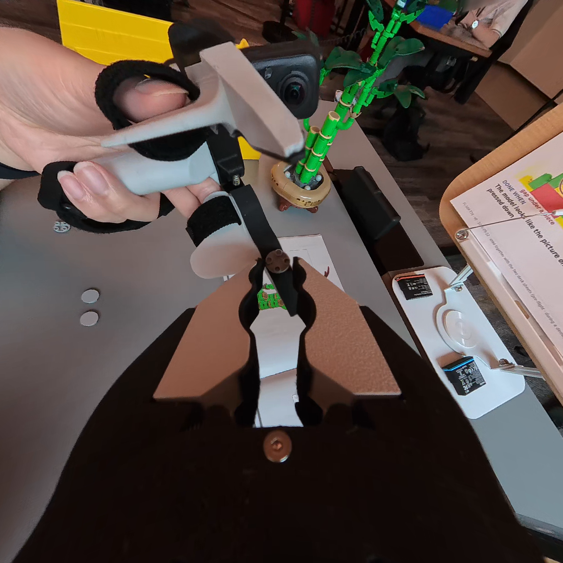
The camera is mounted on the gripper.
farther object (pixel (x=552, y=533) | pixel (x=216, y=242))	Pixel (x=552, y=533).
camera-to-pixel (x=323, y=87) distance	2.28 m.
pixel (x=122, y=6) to pixel (x=552, y=533) straight line	2.27 m.
pixel (x=220, y=45) distance from viewpoint	0.08 m.
camera depth of pixel (x=122, y=6)	1.27 m.
